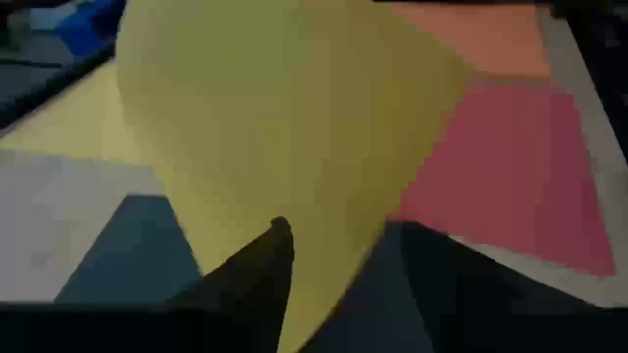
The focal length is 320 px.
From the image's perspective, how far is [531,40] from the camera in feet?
1.603

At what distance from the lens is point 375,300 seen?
235 mm

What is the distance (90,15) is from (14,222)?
134.8 cm

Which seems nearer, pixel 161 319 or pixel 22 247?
pixel 161 319

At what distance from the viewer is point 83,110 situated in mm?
458

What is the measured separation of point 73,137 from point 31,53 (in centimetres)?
290.5

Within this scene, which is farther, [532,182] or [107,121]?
[107,121]

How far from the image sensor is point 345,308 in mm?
233

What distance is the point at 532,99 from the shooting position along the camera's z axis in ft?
1.265

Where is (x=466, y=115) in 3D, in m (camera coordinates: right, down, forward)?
(0.180, -0.072, 0.376)

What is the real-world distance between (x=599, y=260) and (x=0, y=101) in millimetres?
724

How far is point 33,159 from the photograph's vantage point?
0.389 meters

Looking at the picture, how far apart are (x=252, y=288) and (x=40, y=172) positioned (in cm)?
43.7

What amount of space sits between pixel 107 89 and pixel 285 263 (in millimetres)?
534

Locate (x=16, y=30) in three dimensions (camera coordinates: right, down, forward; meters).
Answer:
(-2.509, -1.227, 2.705)

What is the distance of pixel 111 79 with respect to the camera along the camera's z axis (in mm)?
516

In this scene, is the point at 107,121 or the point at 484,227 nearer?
the point at 484,227

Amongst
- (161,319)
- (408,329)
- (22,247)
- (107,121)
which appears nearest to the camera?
(161,319)

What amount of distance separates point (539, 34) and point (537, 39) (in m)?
0.022

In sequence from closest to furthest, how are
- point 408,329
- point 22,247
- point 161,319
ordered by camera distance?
1. point 161,319
2. point 408,329
3. point 22,247

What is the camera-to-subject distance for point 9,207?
33.6 centimetres

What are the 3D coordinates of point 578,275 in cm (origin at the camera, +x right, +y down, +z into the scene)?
(19.8, 7.5, 23.4)

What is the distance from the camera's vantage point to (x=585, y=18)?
52.8 cm
